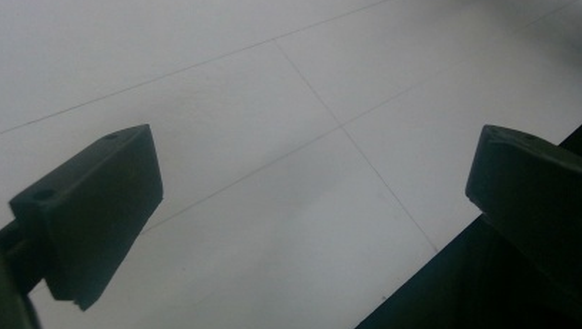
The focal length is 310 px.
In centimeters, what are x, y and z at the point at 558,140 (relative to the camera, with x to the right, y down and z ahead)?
(23.5, -2.1, 26.8)

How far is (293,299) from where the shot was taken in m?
0.17

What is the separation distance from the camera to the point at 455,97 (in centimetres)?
26.2

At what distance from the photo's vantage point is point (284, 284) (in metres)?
0.17

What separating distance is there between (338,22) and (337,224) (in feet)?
0.60

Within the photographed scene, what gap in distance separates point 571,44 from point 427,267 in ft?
1.07

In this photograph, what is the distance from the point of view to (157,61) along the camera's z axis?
0.22m

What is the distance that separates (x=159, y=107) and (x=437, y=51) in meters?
0.24

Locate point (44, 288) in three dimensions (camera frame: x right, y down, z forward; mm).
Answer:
(-118, 60, 148)

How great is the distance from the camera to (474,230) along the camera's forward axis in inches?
8.37

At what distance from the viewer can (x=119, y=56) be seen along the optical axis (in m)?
0.21

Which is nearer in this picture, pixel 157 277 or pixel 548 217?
pixel 548 217

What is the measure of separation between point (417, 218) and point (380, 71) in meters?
0.12

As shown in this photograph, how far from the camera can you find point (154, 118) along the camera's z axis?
0.649 ft

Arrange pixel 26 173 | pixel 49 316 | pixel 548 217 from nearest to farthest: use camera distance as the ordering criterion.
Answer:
pixel 548 217 → pixel 49 316 → pixel 26 173

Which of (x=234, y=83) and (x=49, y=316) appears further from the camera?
(x=234, y=83)

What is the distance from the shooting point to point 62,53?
0.20m

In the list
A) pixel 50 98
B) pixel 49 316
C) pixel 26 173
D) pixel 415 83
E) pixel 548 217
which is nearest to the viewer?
pixel 548 217

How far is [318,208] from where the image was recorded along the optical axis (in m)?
0.20

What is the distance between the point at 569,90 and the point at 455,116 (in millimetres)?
150

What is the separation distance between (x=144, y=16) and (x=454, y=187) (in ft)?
0.86

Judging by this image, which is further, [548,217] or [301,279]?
[301,279]

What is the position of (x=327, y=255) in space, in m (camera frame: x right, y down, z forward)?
(0.022, 0.054, 0.183)
